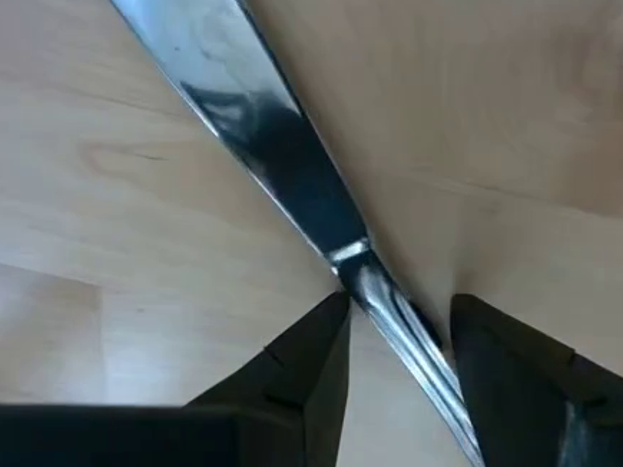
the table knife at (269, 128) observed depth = 0.094 meters
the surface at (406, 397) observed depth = 0.122 meters
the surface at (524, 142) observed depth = 0.088 meters
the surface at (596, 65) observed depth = 0.080 meters
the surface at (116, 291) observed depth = 0.122 meters
